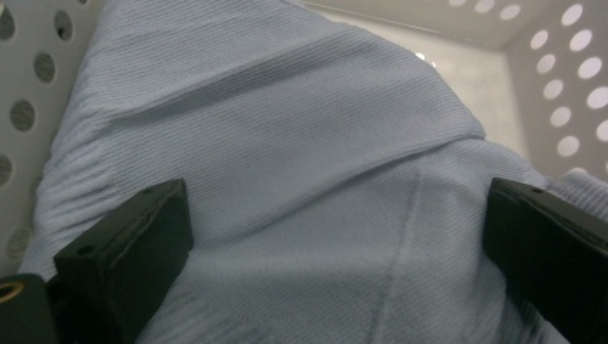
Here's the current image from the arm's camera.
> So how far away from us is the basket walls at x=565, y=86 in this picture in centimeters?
14.0 centimeters.
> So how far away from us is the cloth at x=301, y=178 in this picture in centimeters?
8.8 centimeters.
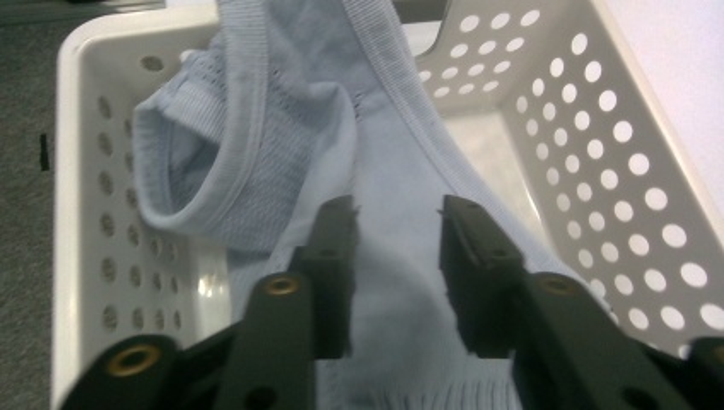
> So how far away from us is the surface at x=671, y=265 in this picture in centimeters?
14.1 centimeters.
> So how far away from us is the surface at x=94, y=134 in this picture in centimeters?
12.4 centimeters.
